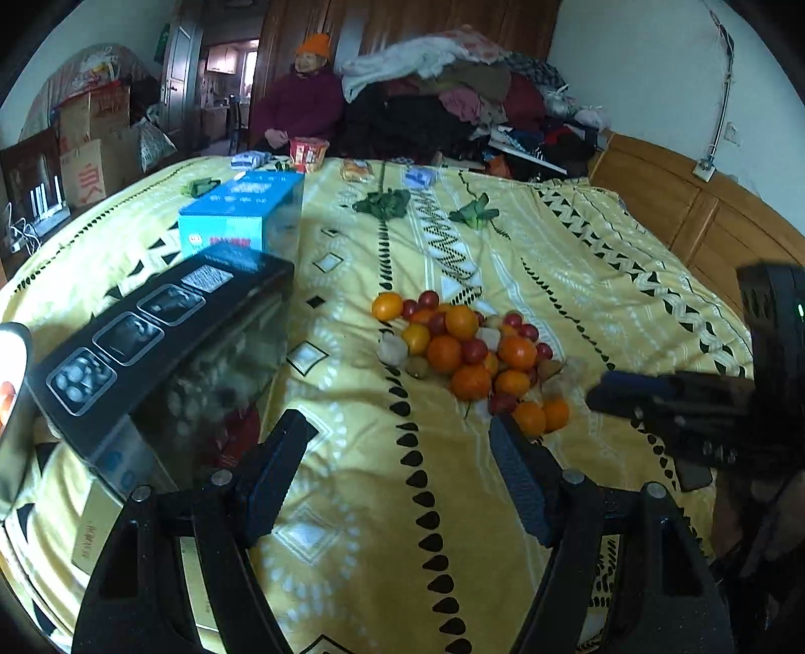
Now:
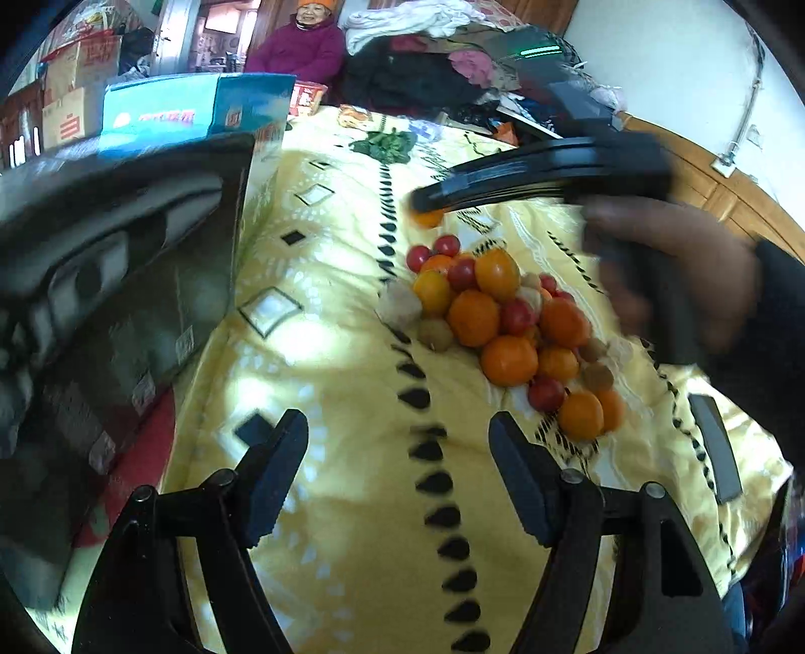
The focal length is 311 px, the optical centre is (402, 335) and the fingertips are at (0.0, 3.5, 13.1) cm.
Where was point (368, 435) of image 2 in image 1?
[371, 432]
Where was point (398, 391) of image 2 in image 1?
[390, 405]
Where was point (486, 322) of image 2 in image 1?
[452, 357]
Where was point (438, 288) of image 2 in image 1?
[420, 335]
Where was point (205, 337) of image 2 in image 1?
[271, 377]
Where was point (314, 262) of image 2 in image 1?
[333, 321]
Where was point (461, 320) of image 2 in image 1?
[435, 356]
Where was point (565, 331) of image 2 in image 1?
[521, 358]
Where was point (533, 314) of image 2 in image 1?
[489, 348]
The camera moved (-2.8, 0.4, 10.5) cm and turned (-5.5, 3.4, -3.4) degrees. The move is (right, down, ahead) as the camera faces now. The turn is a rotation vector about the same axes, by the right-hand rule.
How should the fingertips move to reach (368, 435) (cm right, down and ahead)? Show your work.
In image 1: (371, 432)
Lens distortion: small
Without the rotation = (371, 432) rotated by (5.5, -3.4, 3.4) degrees = (348, 398)
Shift in y = 398 - 435 = -37 px
Pixels from centre = 398 - 335 = 63 px
Depth = (focal length * move down - pixels from centre * move ahead) / shift = (311 * 0.4 - 63 * 10.5) / (-37) = (124.4 - 661.5) / (-37) = -537.1 / (-37) = 14.5 cm
Right of the camera: about -1.6 cm
Down from the camera: about 4.9 cm
Offset = (right, down, depth) - fingertips = (-1.6, 4.9, 14.5) - (0.0, 3.5, 13.1) = (-1.6, 1.4, 1.4) cm
Would closing now pinch that exact spot? maybe
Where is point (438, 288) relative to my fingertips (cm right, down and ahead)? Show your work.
In image 1: (420, 335)
Lens distortion: small
Without the rotation = (420, 335) rotated by (5.5, -3.4, 3.4) degrees = (402, 306)
Shift in x = 402 - 438 = -36 px
Pixels from centre = 402 - 402 = 0 px
Depth = (focal length * move right - pixels from centre * move ahead) / shift = (311 * (-2.8) - 0 * 10.5) / (-36) = (-870.8 - 0) / (-36) = -870.8 / (-36) = 24.2 cm
Right of the camera = (x - centre x) * depth / focal length = (438 - 402) * 24.2 / 311 = 2.8 cm
Down from the camera = (y - centre y) * depth / focal length = (288 - 335) * 24.2 / 311 = -3.7 cm
Offset = (right, down, depth) - fingertips = (2.8, -3.7, 24.2) - (0.0, 3.5, 13.1) = (2.8, -7.2, 11.1) cm
Would closing now pinch that exact spot? no
